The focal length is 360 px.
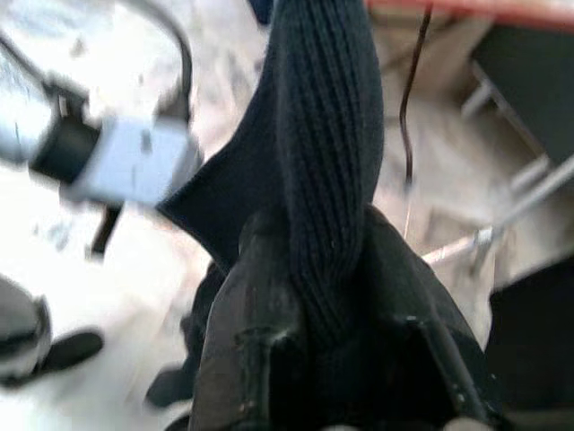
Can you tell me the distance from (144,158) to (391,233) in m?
0.197

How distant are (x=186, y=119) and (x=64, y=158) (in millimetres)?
82

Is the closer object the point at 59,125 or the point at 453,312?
the point at 453,312

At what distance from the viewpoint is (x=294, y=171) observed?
62mm

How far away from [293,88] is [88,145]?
22.0 cm

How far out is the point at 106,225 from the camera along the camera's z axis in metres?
0.253

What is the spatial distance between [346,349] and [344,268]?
0.55 inches

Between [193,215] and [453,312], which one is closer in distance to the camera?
[453,312]

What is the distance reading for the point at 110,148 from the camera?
234mm

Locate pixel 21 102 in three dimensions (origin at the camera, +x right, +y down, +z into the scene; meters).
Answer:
(-0.163, -0.065, 0.223)

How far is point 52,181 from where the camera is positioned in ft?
0.785

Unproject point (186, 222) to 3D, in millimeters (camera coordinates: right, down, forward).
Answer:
(-35, 4, 127)

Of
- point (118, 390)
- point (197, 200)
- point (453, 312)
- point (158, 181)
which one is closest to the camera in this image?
point (453, 312)

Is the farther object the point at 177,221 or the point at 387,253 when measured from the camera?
the point at 177,221

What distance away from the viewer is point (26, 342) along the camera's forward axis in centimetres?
46.2

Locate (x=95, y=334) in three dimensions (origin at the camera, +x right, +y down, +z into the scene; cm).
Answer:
(-41.8, 27.2, 79.0)

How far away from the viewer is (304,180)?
6.1cm

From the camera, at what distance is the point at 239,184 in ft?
0.368

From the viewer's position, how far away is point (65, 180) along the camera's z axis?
0.782 feet

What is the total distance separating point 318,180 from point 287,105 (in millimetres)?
14

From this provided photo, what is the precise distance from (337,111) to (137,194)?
19.4 centimetres

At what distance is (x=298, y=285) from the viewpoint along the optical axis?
6.2 cm

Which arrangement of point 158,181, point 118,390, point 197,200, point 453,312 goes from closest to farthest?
point 453,312 < point 197,200 < point 158,181 < point 118,390
